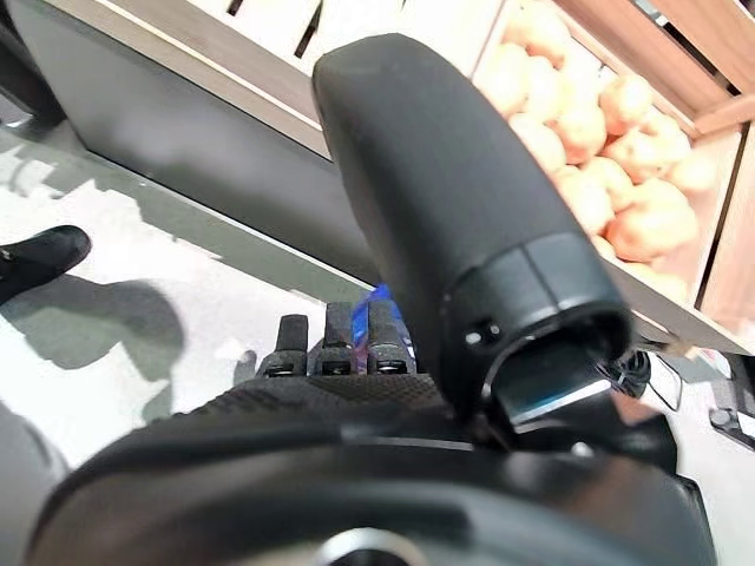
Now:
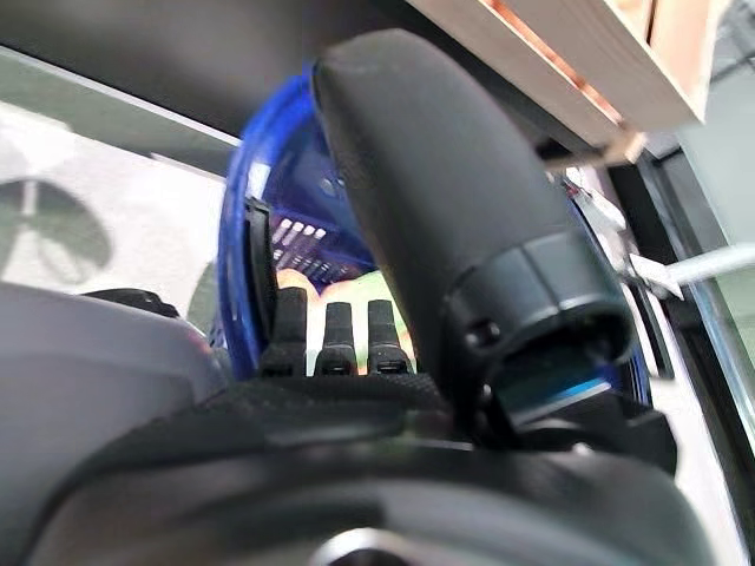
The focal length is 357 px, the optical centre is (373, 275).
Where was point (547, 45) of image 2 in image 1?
hidden
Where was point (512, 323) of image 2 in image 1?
on the gripper
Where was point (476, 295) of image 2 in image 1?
on the gripper
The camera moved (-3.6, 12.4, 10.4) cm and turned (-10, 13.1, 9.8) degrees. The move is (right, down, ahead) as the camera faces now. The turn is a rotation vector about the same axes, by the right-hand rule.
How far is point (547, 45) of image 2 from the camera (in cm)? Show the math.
Same point in image 1: hidden, so can't triangulate
Depth by eye ~ 35.5 cm
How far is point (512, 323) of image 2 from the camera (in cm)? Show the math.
Same point in image 1: it moves with the camera, so can't triangulate
Depth by eye ~ 5.0 cm
